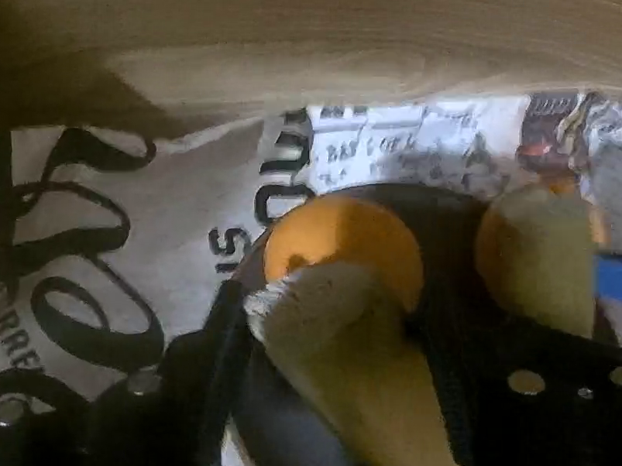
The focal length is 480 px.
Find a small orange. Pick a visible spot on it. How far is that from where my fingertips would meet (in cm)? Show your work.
Where the fingertips would meet: at (338, 296), depth ≈ 13.1 cm
Small orange: at (328, 229), depth ≈ 17.8 cm
Forward = object depth − fingertip depth = 17.8 − 13.1 = 4.7 cm
Right of the fingertips ≈ -0.4 cm
Down from the fingertips ≈ -1.3 cm
Total distance = √(forward² + right² + down²) = √(4.7² + (-0.4)² + (-1.3)²) = 4.9 cm
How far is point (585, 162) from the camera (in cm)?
35.3
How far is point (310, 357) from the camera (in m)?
0.115
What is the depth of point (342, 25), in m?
0.239
